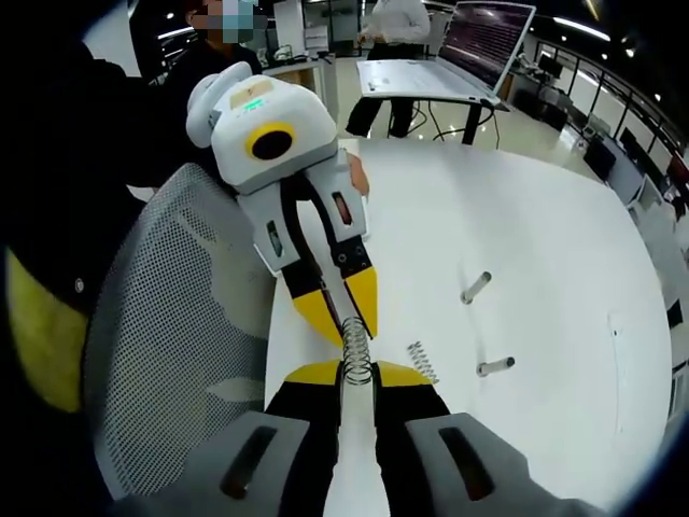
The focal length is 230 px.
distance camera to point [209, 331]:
0.198 meters
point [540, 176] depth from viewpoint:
0.396 meters
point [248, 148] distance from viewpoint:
0.099 meters
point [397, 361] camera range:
0.223 meters
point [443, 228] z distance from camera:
0.312 meters
